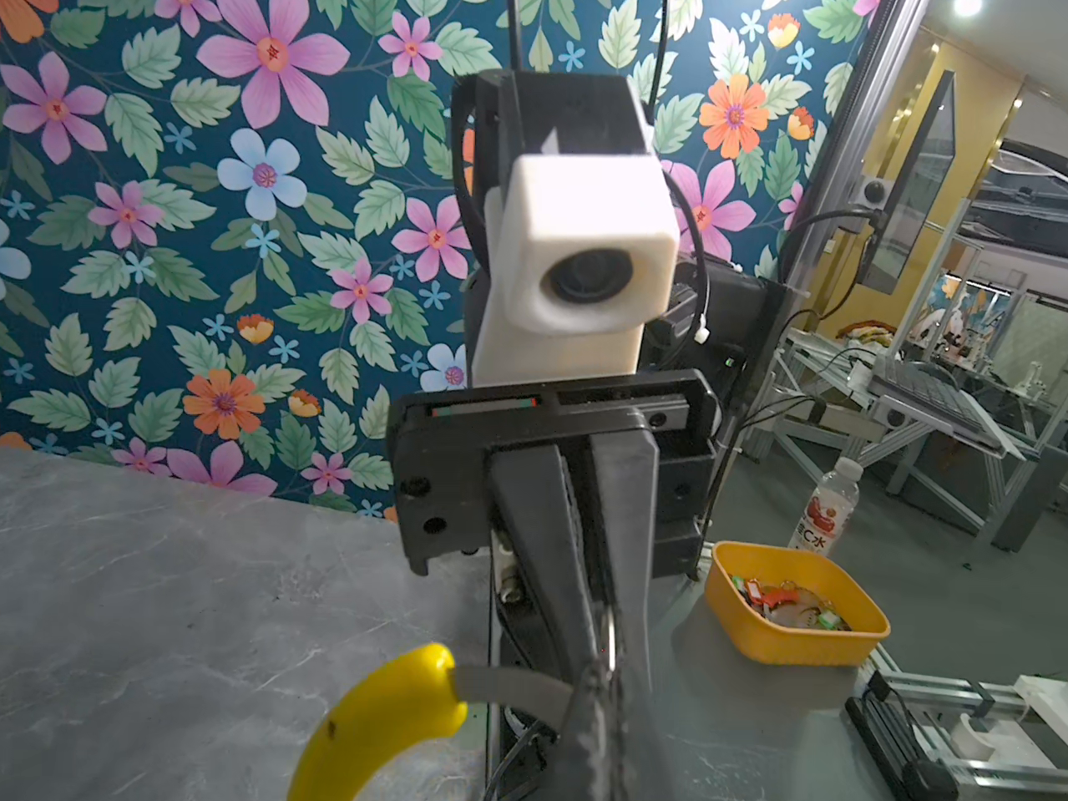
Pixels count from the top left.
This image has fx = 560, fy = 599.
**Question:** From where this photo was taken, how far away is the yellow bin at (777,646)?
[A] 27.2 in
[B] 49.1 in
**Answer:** A

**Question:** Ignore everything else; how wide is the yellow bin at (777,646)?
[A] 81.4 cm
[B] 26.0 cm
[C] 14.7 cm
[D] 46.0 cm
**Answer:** B

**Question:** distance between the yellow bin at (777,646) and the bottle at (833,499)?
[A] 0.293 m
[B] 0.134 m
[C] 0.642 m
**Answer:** A

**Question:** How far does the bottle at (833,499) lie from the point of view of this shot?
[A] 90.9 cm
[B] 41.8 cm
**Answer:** A

